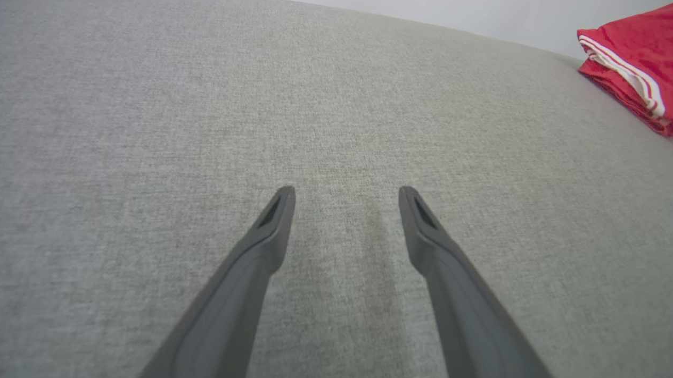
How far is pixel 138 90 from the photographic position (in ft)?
0.42

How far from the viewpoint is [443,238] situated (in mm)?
79

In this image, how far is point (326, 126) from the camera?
144 mm

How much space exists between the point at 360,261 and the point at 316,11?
9.94 inches

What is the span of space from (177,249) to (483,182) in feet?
0.50

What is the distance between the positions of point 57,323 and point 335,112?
0.14m

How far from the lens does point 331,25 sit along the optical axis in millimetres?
232

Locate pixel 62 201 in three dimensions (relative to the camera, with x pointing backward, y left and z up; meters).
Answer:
(-0.090, 0.099, -0.005)

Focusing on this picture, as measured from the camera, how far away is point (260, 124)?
0.438 ft

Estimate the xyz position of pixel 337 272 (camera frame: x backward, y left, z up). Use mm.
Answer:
(-101, 0, -32)

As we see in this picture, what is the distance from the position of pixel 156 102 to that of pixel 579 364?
223 mm

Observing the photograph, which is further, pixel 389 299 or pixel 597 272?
pixel 597 272

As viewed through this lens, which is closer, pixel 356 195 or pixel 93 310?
pixel 93 310

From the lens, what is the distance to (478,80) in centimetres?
22.4

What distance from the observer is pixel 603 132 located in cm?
21.7

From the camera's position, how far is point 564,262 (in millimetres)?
127

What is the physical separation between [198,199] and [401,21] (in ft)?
0.99

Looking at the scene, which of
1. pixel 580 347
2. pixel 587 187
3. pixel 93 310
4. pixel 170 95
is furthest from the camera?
pixel 587 187

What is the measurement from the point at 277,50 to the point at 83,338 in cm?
18.1

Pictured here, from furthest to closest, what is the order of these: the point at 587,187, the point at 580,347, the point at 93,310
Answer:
the point at 587,187 > the point at 580,347 > the point at 93,310

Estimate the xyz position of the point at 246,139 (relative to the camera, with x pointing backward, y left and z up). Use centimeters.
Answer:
(-12.6, 4.4, 2.4)

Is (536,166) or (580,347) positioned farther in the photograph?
(536,166)

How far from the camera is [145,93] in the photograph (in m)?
0.13
